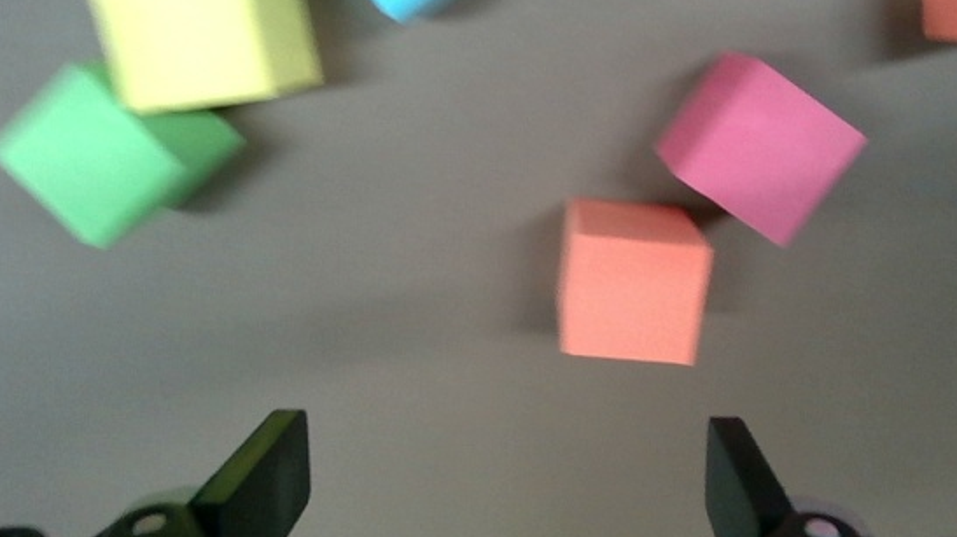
Horizontal alignment with the pink cube near (749, 142) requires moving which way, left or right?
Answer: right
gripper has to go right for the orange block near (637, 261)? Return a boolean.
Answer: true
How big is the sideways gap from the hand to the green cube near (104, 165), and which way? (Unit: centimeters) A rough figure will do. Leave out the unit. Count right as positive.
Answer: -18
In the end effector frame, what up/down move lines me up with the green cube near (104, 165)? (Unit: centimeters) A rough figure will do. Leave out the unit. Positive means down.
Answer: -6
How far forward until the jaws are level with the pink cube near (749, 142)? (Unit: centimeters) A rough figure will do. Leave out the unit.
Answer: 13
